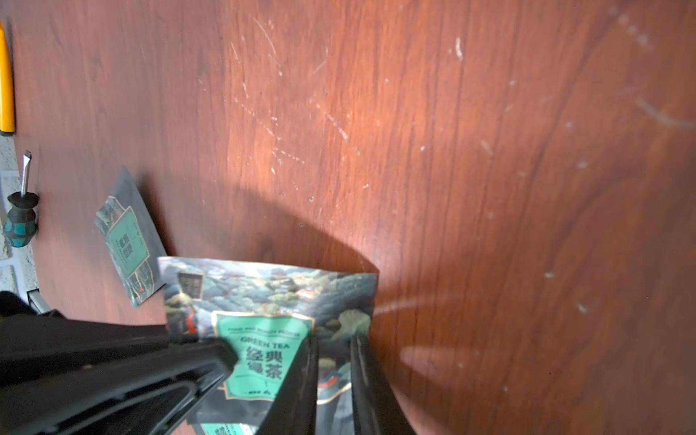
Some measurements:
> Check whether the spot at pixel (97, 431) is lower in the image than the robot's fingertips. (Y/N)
Y.
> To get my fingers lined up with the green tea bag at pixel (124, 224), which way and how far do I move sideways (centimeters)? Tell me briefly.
Maybe 15.8 centimeters left.
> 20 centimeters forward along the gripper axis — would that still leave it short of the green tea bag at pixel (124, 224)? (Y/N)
N
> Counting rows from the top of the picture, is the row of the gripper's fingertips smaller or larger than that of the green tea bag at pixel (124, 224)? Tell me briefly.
The row number is larger for the gripper's fingertips.
